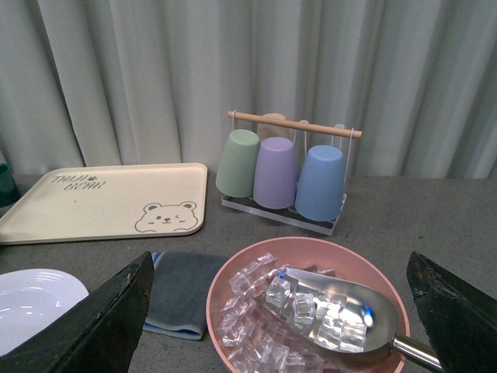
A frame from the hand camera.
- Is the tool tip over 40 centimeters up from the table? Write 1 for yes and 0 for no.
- 0
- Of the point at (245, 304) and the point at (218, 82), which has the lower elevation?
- the point at (245, 304)
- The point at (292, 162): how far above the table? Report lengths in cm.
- approximately 13.9 centimeters
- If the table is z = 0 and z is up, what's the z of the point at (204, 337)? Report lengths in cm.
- approximately 0.0 centimeters
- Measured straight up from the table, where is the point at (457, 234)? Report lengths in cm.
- approximately 0.0 centimeters
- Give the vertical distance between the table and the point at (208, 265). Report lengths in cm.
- approximately 1.9 centimeters
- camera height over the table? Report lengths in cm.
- approximately 35.5 centimeters
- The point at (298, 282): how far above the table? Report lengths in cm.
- approximately 8.5 centimeters
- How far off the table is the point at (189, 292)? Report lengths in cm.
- approximately 1.8 centimeters
